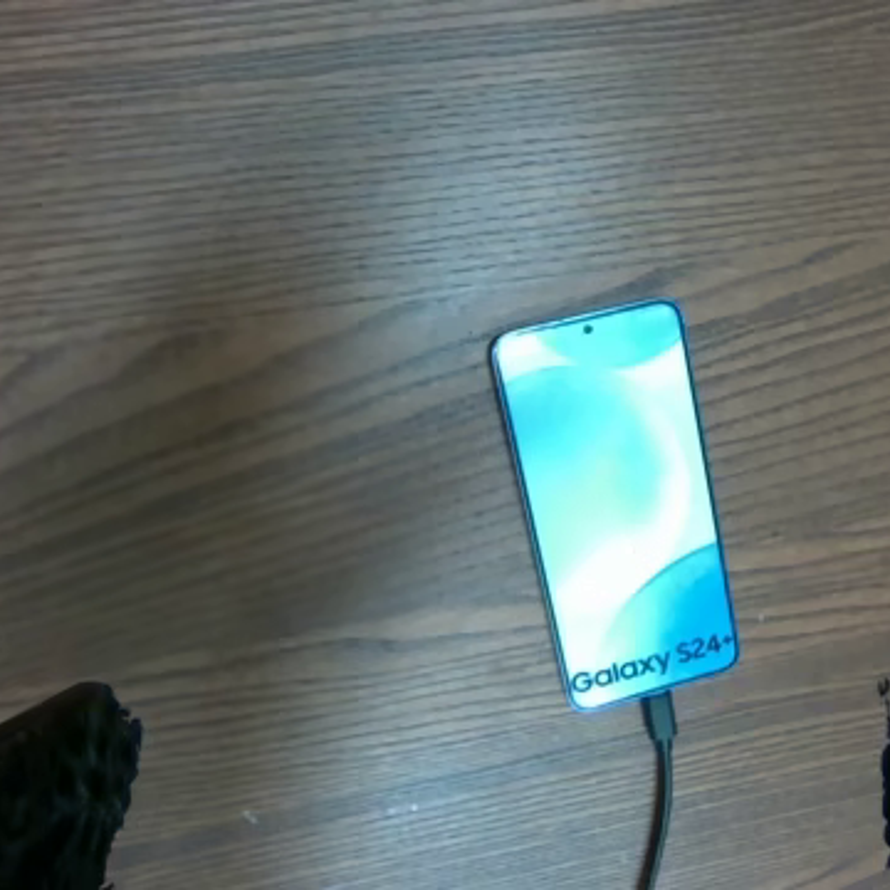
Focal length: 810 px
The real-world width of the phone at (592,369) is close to seven centimetres.
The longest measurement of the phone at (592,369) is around sixteen centimetres.
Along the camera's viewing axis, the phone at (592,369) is thirty-one centimetres out.
